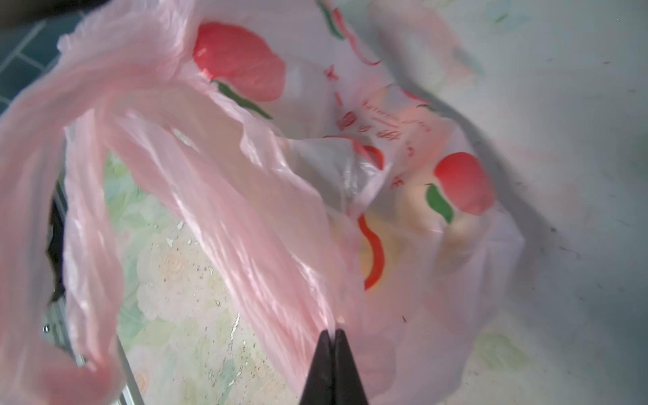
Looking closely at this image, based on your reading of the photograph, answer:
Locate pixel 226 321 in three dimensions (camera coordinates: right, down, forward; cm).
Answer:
(-11.8, 12.0, 26.3)

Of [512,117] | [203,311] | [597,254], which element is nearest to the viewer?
[597,254]

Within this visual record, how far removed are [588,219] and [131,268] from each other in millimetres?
517

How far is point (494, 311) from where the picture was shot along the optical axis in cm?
20.4

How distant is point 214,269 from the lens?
0.280m

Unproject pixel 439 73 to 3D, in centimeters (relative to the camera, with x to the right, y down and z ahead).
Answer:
(12.6, -14.7, 26.1)

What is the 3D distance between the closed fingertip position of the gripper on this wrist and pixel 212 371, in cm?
23.9

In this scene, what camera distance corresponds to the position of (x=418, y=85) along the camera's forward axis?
264 mm

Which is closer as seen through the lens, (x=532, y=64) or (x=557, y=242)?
(x=557, y=242)

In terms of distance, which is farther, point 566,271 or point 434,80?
point 434,80

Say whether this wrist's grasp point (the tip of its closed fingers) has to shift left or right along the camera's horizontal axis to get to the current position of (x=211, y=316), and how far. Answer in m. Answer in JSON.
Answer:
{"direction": "left", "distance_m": 0.139}

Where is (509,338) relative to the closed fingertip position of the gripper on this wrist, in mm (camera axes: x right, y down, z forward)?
(159, 53, 104)

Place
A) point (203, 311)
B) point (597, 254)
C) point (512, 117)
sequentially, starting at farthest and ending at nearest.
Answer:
point (203, 311) > point (512, 117) > point (597, 254)

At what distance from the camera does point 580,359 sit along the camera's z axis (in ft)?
0.605

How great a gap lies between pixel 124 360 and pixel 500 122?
0.510 meters

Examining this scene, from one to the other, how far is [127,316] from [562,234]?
19.51 inches

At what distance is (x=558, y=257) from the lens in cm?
20.1

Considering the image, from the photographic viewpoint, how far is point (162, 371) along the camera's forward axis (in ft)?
0.888

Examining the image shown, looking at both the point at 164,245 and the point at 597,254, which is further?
the point at 164,245

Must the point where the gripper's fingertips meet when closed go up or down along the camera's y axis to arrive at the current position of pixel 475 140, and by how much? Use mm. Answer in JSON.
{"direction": "up", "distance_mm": 119}

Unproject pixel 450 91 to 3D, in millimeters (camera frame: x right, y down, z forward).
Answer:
(135, -124, 254)

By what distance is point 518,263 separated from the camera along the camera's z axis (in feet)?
0.679

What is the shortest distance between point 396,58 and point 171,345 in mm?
425

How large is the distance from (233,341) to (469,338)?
0.240 m

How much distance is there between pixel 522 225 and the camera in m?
0.212

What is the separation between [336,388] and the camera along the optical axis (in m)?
0.066
